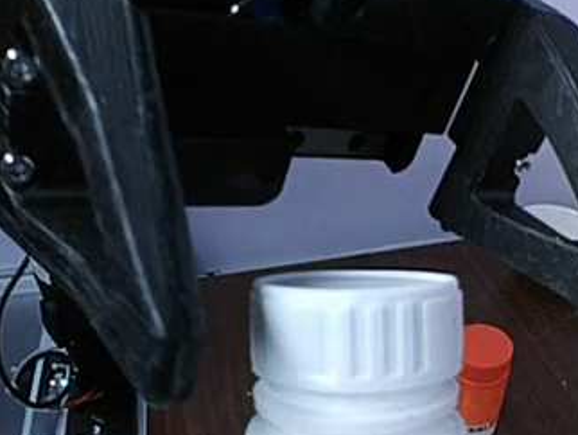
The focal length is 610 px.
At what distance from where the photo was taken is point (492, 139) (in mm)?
149

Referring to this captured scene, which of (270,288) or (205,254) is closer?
(270,288)

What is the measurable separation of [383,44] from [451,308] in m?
0.09

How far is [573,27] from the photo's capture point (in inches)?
5.43

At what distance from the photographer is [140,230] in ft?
0.22

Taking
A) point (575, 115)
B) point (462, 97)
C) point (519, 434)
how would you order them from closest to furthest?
point (575, 115)
point (462, 97)
point (519, 434)

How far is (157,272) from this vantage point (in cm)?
6.7

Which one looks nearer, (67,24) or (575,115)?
(67,24)

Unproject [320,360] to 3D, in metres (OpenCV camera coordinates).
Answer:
(0.004, 0.017, 0.071)

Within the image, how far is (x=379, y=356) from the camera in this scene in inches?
2.73

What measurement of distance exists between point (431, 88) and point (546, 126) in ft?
0.13

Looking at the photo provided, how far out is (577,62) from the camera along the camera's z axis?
130 mm

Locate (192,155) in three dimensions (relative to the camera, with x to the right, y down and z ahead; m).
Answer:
(-0.022, -0.014, 0.138)

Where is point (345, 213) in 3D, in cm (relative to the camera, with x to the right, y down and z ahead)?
(7.5, -0.6, 80.5)

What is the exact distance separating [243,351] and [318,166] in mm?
259

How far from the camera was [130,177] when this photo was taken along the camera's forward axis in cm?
7.1

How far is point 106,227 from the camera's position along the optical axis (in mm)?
71

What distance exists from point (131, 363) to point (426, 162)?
75.1 centimetres

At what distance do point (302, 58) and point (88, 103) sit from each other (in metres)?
0.08

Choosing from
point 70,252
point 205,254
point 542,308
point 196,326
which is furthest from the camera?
point 205,254

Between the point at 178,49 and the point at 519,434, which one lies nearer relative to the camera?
the point at 178,49

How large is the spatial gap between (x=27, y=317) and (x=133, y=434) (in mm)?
251

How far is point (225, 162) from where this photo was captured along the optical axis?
0.471ft
